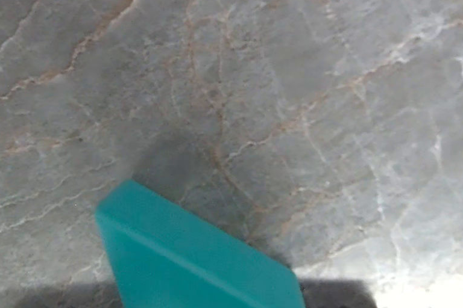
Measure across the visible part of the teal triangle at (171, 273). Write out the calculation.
Actual size: about 3.8 cm
Edges: (119, 290), (252, 248)
Size in the image = sqrt((252 - 119)^2 + (290 - 248)^2) = 139 px
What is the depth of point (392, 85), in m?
0.116
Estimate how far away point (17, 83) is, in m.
0.127
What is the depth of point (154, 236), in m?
0.101
